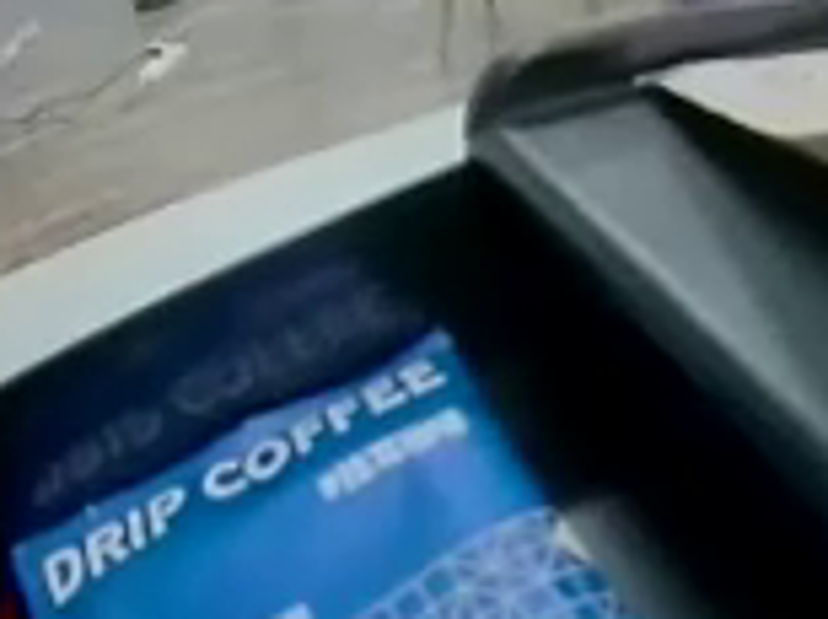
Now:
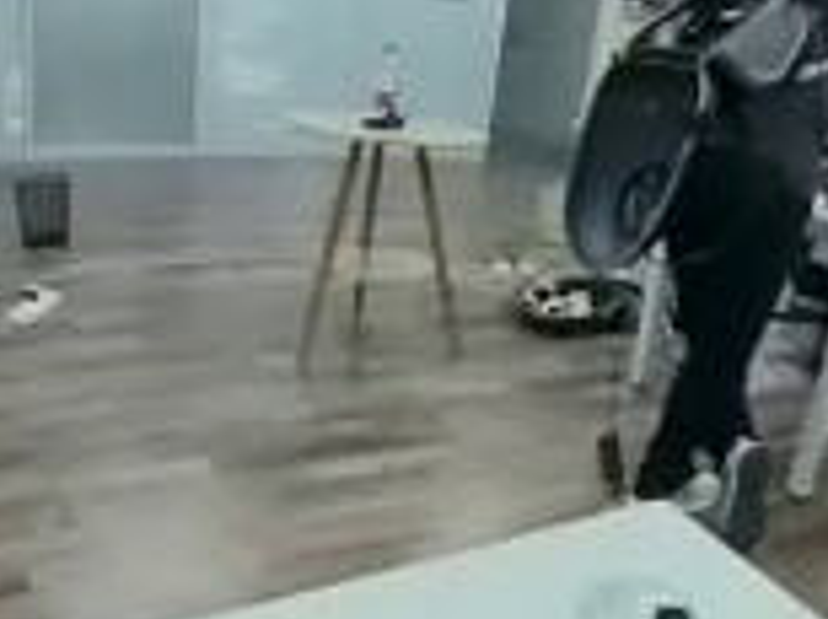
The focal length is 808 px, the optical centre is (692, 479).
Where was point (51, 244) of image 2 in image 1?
[163, 3]
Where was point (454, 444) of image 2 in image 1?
hidden
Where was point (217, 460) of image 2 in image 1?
hidden
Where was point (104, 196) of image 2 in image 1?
out of view
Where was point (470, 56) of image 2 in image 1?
out of view
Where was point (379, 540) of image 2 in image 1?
hidden
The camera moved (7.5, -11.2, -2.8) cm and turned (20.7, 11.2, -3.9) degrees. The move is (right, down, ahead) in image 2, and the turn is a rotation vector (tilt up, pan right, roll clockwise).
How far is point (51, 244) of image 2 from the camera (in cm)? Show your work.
Match in image 1: (163, 3)
Lens distortion: too large to triangulate
Depth ≈ 273.3 cm
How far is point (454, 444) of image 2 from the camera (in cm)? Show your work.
Match in image 1: hidden, so can't triangulate
Depth ≈ 211.7 cm
